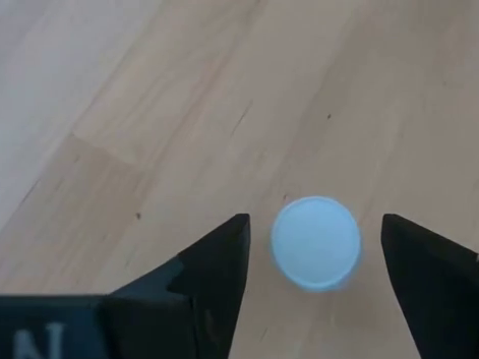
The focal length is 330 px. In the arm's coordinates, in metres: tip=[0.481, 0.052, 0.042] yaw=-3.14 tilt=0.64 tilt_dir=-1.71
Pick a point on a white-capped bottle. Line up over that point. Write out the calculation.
White-capped bottle: at (314, 242)
Spot straight below the gripper: (318, 237)
Error right in the picture ≈ -0.004 m
Error up in the picture ≈ -0.003 m
Picture right, in the arm's axes = (cos(yaw), sin(yaw)) = (cos(-3.14), sin(-3.14)) = (-1.000, -0.002)
Picture up, in the arm's axes = (-sin(yaw), cos(yaw)) = (0.002, -1.000)
Move = error right × picture right + error up × picture up = -0.004 × (-1.000, -0.002) + (-0.003) × (0.002, -1.000) = (0.004, 0.003) m
New position = tip + move = (0.481, 0.052) + (0.004, 0.003) = (0.485, 0.055) m
Length of the move = √(0.004² + 0.003²) = 0.005 m
Lined up to begin with (within 0.02 m)? 0.005 < 0.02, so yes
